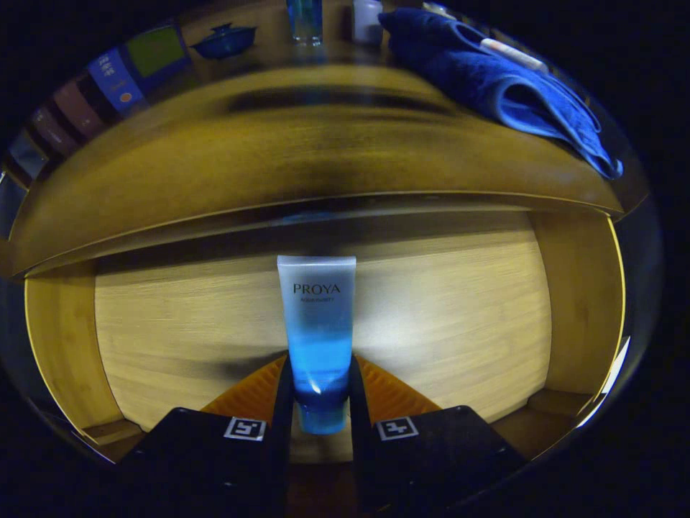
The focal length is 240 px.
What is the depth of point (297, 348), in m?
0.110
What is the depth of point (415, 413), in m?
0.074
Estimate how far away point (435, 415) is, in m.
0.064
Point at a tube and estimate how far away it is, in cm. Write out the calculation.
Pixel: (318, 337)
Edges: (287, 345), (352, 345)
Span in pixels = 352 − 287 = 65 px
Real span ≈ 3.2 cm
Depth = focal length × real span / span in pixels = 240 × 3.2 / 65 = 11.8 cm
